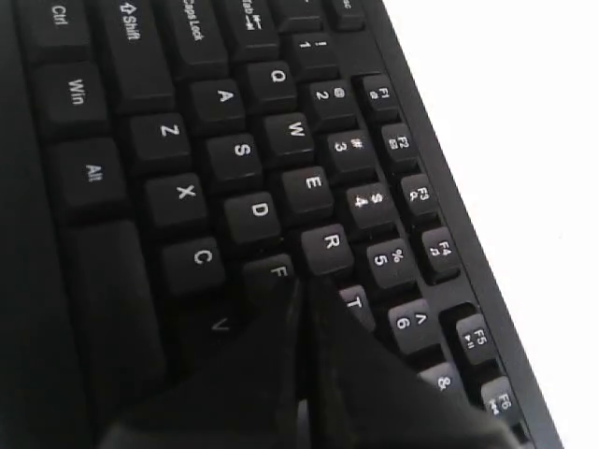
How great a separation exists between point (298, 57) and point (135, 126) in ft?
0.194

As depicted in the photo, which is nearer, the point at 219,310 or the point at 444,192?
the point at 219,310

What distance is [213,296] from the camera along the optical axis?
0.123 metres

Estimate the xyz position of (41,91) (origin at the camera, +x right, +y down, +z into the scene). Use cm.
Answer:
(-6.9, -3.1, 12.5)

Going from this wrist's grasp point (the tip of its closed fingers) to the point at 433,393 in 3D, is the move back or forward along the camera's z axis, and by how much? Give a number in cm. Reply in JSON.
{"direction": "back", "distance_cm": 5.5}

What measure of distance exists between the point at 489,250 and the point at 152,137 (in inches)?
5.41

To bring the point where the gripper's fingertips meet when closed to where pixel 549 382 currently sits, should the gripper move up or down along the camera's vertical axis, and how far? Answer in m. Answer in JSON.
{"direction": "down", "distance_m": 0.034}

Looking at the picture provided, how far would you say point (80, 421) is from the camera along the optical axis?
4.19 inches

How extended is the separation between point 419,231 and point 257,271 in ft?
0.183

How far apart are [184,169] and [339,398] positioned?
0.087 metres

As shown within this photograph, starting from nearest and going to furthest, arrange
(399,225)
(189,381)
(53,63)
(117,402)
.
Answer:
(189,381) < (117,402) < (53,63) < (399,225)

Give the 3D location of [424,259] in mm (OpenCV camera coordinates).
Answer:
(40, 17, 146)

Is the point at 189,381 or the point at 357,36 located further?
the point at 357,36

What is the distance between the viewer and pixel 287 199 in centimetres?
13.6

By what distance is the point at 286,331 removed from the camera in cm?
8.7

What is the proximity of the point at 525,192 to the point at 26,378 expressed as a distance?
7.72 inches

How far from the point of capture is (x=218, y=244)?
0.129 meters

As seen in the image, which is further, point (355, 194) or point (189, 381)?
point (355, 194)

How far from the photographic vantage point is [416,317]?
5.44 inches

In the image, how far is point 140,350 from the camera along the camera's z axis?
0.113m

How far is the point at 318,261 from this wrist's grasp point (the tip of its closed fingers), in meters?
0.022

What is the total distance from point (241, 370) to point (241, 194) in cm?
7.0

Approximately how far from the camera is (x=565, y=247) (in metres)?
0.203

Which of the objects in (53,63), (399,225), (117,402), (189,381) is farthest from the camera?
(399,225)

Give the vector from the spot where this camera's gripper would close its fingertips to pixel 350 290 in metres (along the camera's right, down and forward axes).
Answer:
(0.014, -0.009, 0.013)

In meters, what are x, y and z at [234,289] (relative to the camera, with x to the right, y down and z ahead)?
(-0.017, 0.023, 0.125)

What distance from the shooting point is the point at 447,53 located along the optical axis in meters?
0.217
